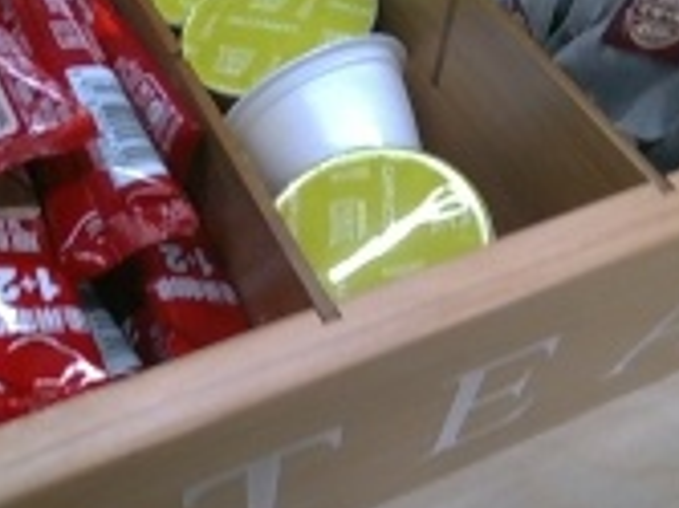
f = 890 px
[request] Which of point (176, 485) or point (136, 363) is the shorter distance from the camera? Format: JSON
[reply] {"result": "point (176, 485)"}
[request] Please determine how far apart point (571, 449) and point (136, 363) are. Measure in mm. Format: JSON
[reply] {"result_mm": 109}
[request] i need the depth for point (176, 225)
Measure in mm. Format: JSON
[reply] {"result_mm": 164}
[request] Estimate the extra distance from the camera to point (571, 449) compared with point (286, 477). Measure in mm. Format: JSON
[reply] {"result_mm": 54}
[request] what is distance of point (26, 408) to the camera
Measure in mm. Format: JSON
[reply] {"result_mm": 142}
